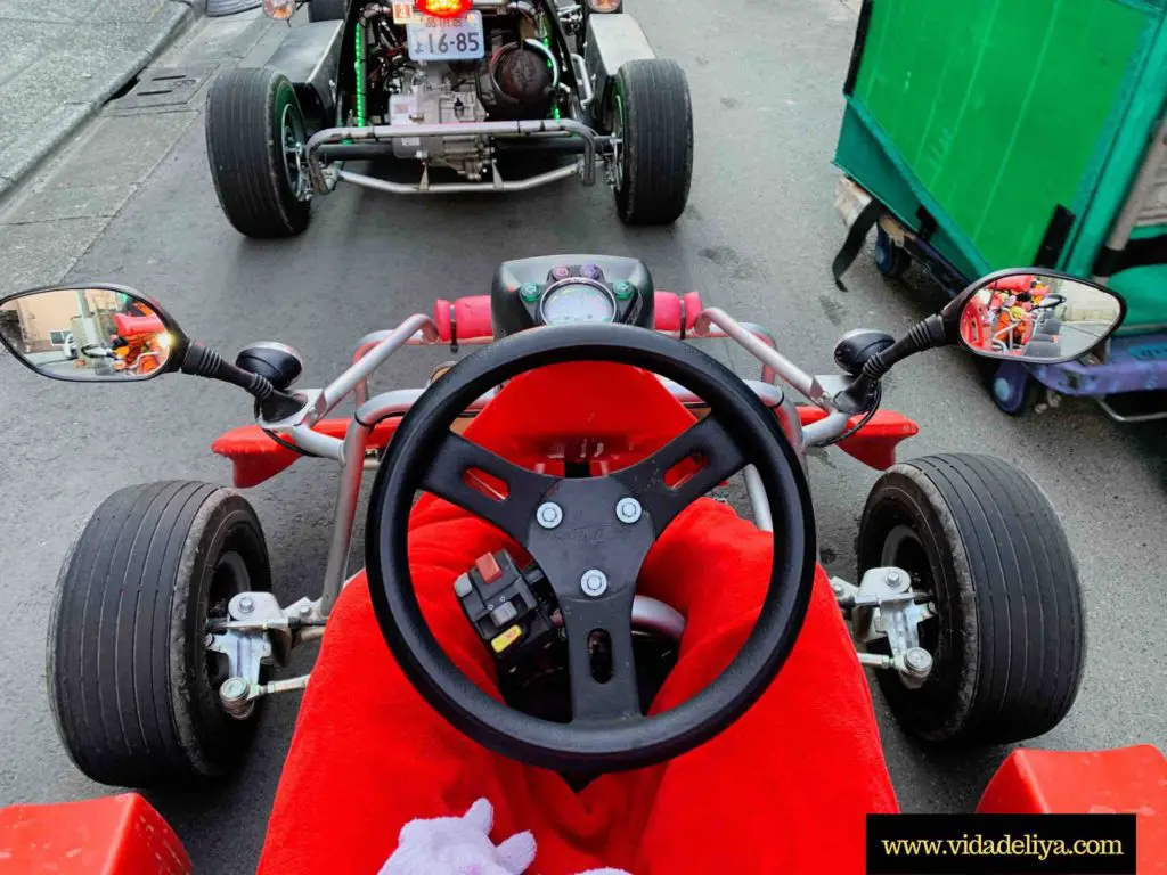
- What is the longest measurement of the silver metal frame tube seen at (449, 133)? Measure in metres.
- The longest measurement of the silver metal frame tube seen at (449, 133) is around 0.70 metres.
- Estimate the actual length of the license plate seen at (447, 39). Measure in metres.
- End to end, the license plate seen at (447, 39) spans about 0.18 metres.
